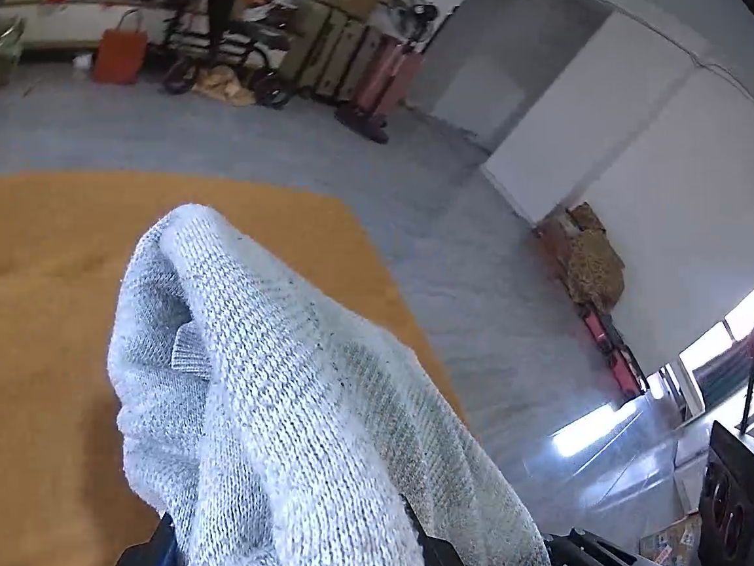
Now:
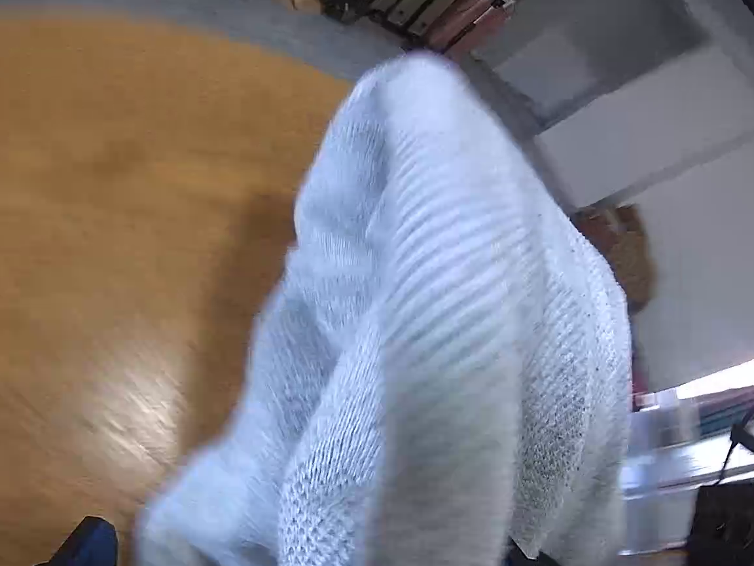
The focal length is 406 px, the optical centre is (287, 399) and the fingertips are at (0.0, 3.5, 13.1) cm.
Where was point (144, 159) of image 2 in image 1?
[104, 261]
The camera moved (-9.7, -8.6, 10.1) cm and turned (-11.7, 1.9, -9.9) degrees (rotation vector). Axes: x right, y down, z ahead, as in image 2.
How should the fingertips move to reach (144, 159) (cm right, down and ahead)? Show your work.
Same point in image 1: (104, 261)
Lens distortion: too large to triangulate
Depth by eye: about 19.8 cm
Right of the camera: about -8.4 cm
Down from the camera: about -14.1 cm
From the fingertips = (right, down, depth) - fingertips = (-8.4, -14.1, 19.8) - (0.0, 3.5, 13.1) = (-8.4, -17.6, 6.7) cm
Would closing now pinch that exact spot? no
